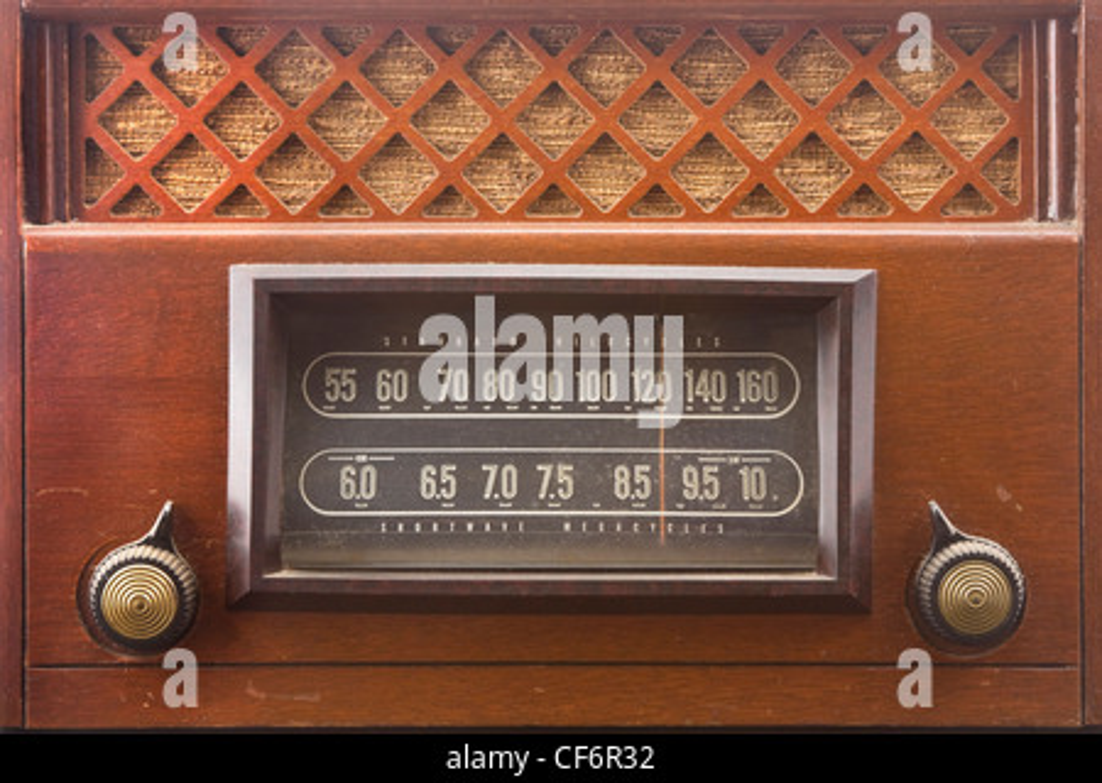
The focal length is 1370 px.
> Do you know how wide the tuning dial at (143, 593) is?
3.1 cm
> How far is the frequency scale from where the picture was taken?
40.7 cm
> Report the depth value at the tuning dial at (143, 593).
38.9 cm
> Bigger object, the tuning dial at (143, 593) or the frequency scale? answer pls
the frequency scale
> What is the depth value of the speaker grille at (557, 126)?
41.7 cm
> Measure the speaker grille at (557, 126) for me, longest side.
28.8 cm
